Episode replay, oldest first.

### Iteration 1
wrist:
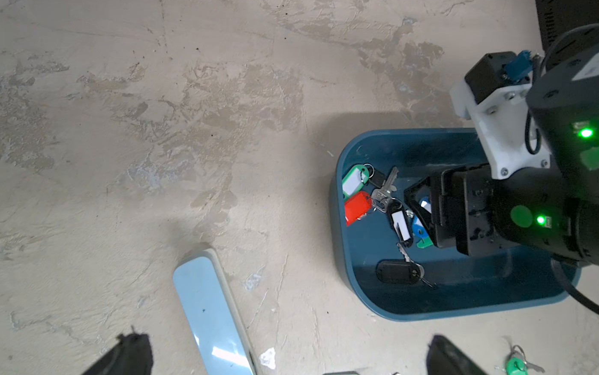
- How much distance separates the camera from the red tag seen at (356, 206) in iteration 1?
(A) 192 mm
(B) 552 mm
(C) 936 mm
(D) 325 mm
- (D)

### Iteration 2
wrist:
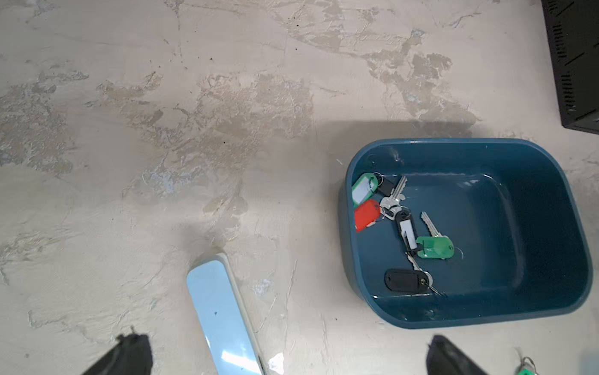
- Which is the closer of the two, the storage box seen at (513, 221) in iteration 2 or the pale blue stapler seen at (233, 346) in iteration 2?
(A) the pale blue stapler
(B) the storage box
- (A)
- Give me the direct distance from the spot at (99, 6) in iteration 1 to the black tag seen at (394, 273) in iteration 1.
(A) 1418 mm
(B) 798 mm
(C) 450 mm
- (C)
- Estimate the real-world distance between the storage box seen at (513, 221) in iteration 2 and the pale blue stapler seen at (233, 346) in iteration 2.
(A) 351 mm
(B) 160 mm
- (A)
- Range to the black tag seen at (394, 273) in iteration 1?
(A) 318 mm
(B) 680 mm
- (A)
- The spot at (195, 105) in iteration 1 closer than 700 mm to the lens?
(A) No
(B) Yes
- (B)
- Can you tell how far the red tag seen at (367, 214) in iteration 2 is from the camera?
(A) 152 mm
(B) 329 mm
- (B)
